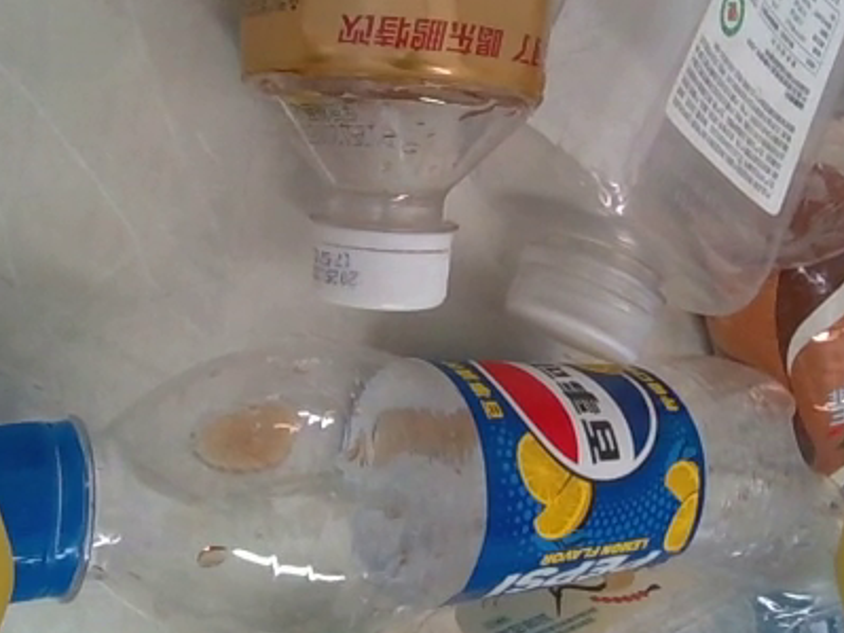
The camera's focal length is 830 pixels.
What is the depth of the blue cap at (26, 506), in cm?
13.7
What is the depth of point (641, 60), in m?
0.203
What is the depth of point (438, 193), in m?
0.178
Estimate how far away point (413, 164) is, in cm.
16.7
